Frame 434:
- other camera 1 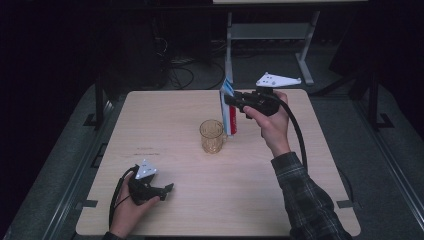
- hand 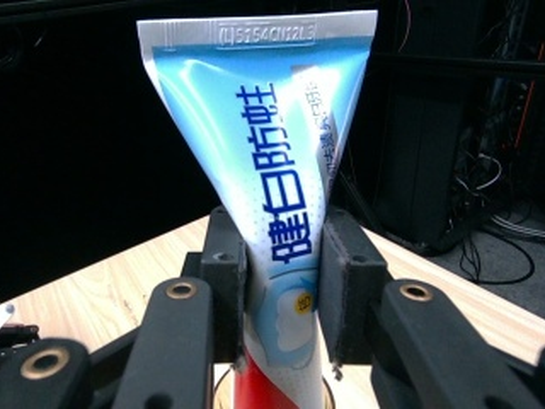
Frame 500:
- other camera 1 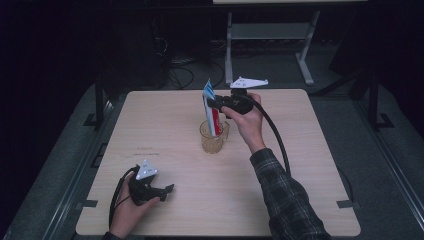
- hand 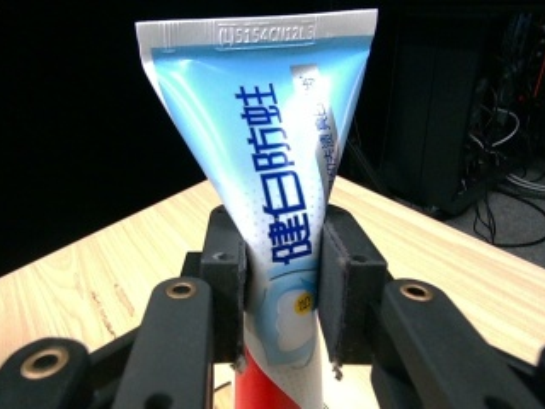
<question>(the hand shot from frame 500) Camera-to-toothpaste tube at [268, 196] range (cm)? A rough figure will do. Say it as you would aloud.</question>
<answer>Nine centimetres.</answer>
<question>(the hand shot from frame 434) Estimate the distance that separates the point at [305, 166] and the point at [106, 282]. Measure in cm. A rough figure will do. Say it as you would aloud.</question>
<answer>Forty-eight centimetres.</answer>
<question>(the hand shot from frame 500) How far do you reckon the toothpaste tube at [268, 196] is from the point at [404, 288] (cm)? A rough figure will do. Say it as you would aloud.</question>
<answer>Three centimetres.</answer>
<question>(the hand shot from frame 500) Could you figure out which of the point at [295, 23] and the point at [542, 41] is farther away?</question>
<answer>The point at [542, 41].</answer>
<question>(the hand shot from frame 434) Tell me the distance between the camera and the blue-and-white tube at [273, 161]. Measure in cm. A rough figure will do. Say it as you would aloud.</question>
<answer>Nine centimetres.</answer>
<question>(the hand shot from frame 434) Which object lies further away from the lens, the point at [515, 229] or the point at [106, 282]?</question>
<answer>The point at [515, 229].</answer>
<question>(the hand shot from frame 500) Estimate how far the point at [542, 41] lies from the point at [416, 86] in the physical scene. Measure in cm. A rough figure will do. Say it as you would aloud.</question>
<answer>Fifty-three centimetres.</answer>
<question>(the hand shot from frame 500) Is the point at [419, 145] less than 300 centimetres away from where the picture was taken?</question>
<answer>Yes.</answer>
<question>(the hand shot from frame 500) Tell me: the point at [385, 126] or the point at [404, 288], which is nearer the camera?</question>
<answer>The point at [404, 288].</answer>
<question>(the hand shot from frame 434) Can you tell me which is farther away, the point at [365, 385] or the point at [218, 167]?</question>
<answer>The point at [365, 385].</answer>
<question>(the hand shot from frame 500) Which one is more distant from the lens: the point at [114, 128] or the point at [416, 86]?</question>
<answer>The point at [416, 86].</answer>
